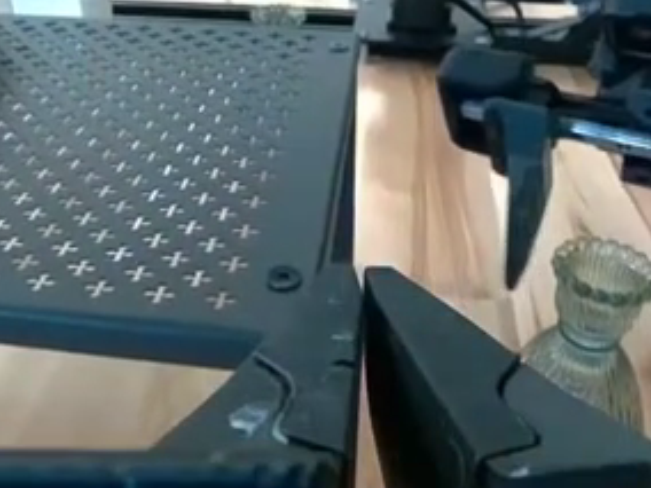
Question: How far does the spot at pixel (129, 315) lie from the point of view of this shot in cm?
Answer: Roughly 18.7 cm.

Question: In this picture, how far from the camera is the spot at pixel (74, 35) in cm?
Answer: Roughly 34.8 cm.

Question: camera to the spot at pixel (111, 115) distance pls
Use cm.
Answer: Roughly 27.9 cm.

